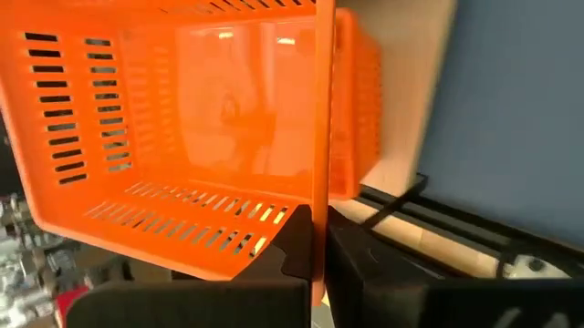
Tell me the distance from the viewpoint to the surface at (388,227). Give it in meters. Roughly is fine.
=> It's roughly 0.27 meters from the lens.
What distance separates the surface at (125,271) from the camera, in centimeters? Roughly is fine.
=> I'd estimate 269 centimeters.
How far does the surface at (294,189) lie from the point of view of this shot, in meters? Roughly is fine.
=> The surface at (294,189) sits about 0.22 meters away.
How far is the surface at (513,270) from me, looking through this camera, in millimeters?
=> It's 210 millimeters away.
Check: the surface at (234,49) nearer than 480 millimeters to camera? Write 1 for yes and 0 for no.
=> 1
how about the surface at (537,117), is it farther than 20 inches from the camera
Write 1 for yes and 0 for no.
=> 0
